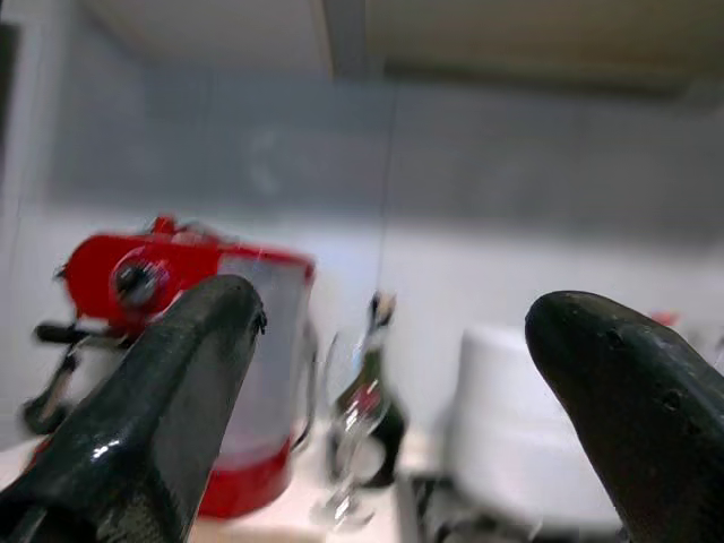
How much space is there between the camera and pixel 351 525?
0.457 m

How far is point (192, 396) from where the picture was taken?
0.216 ft

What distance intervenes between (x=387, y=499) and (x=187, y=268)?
344 millimetres

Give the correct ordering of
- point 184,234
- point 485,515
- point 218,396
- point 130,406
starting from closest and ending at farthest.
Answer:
point 130,406 < point 218,396 < point 485,515 < point 184,234

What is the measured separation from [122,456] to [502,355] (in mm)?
424

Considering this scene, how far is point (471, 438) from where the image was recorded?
1.485 ft

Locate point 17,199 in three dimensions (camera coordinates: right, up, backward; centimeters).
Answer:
(-54.1, 10.1, -70.5)

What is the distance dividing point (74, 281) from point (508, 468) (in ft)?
1.530

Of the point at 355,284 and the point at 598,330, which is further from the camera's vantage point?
the point at 355,284

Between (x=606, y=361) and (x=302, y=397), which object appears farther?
(x=302, y=397)

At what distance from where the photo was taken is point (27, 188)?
70.9cm

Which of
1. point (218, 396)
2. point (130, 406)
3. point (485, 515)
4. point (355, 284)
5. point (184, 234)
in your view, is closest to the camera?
point (130, 406)

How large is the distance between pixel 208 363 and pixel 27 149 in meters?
0.847

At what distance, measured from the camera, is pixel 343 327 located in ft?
2.170

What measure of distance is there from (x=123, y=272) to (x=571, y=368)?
461mm

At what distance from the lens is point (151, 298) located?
449mm

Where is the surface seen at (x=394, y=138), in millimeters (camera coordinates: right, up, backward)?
(49, 196, -707)

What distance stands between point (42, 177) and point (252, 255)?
48.7cm

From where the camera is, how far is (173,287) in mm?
458

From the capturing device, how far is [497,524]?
1.435 ft

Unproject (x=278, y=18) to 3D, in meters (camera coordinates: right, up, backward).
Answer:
(-0.106, 0.309, -0.567)

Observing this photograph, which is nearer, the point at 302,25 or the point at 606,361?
the point at 606,361

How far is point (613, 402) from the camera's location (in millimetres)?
73
